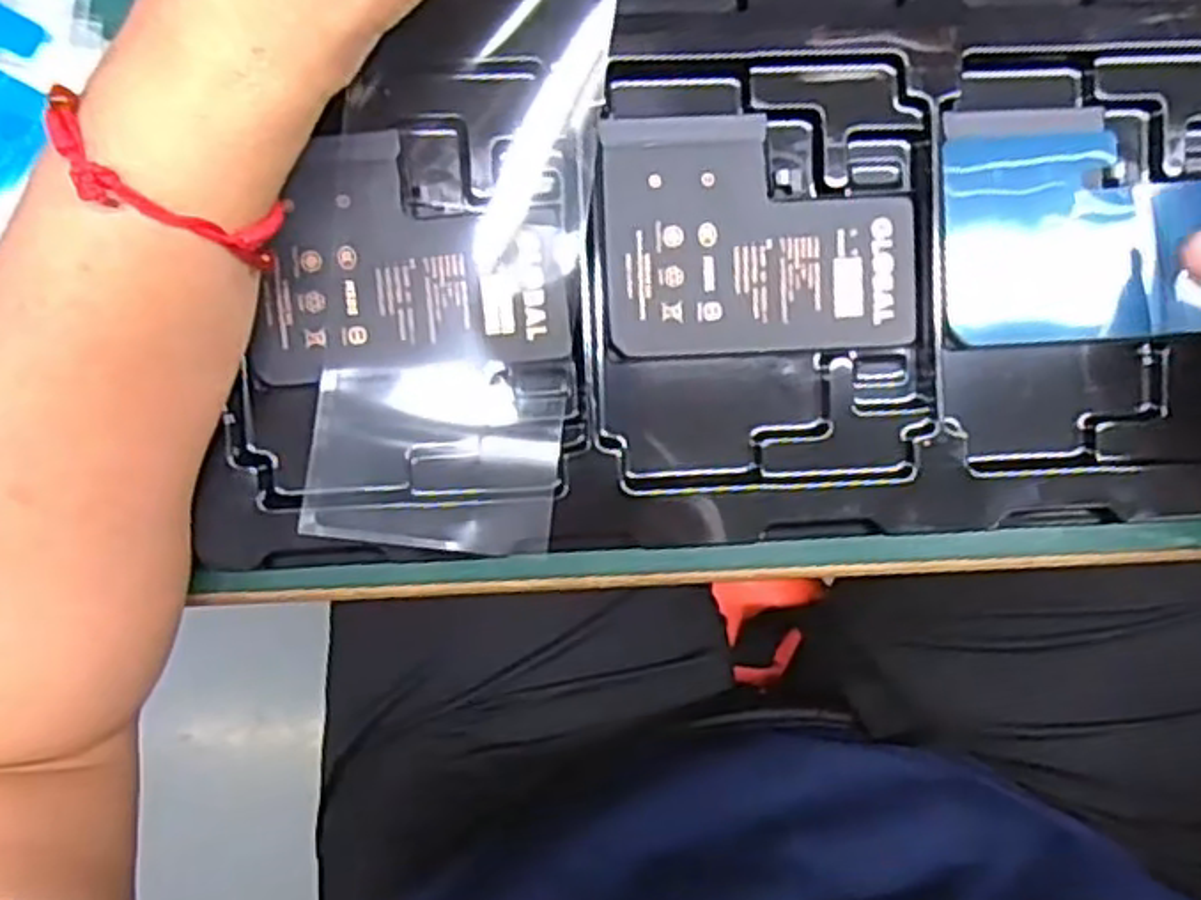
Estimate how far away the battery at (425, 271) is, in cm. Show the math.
Edge pixels: (260, 296), (568, 296)
Actual size ≈ 8.5 cm
Apparent size = 568 - 260 = 308 px
Focal length ≈ 1030 px
Depth = focal length * actual size / apparent size = 1030 * 8.5 / 308 = 28.4 cm
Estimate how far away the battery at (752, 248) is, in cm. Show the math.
Edge pixels: (603, 243), (915, 243)
Actual size ≈ 8.9 cm
Apparent size = 915 - 603 = 312 px
Depth = focal length * actual size / apparent size = 1030 * 8.9 / 312 = 29.4 cm
